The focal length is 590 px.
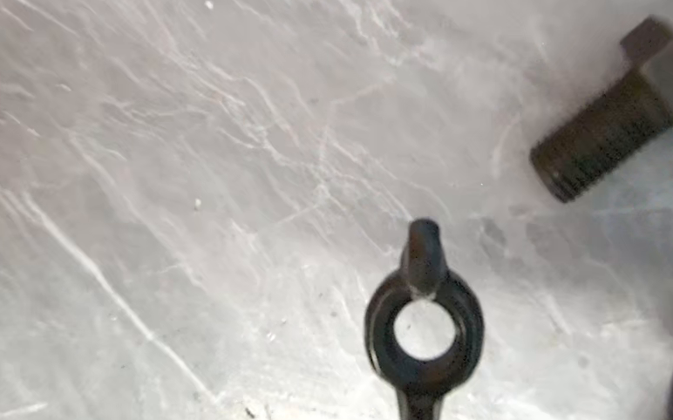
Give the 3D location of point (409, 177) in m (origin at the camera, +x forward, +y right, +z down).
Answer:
(0.152, 0.020, -0.009)

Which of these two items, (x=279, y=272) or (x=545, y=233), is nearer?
(x=545, y=233)

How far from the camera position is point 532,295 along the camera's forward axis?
14.5 centimetres

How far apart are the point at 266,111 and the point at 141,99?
3.9 centimetres

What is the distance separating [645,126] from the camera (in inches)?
4.45

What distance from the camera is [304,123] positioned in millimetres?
160

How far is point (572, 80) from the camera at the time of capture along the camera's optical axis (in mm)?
134

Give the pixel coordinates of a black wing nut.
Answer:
[424,339]

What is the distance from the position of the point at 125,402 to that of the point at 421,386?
4.47 inches

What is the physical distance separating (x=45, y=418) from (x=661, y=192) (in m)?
0.19

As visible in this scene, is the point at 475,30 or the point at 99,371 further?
the point at 99,371

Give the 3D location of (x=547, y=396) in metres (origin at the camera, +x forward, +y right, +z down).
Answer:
(0.147, 0.054, 0.043)

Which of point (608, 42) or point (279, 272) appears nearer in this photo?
point (608, 42)

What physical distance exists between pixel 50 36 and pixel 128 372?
0.10 m

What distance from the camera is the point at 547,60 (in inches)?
5.33

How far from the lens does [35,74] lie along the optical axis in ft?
0.62

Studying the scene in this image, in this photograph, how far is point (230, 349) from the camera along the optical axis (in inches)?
6.97

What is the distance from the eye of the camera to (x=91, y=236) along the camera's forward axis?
0.19 meters
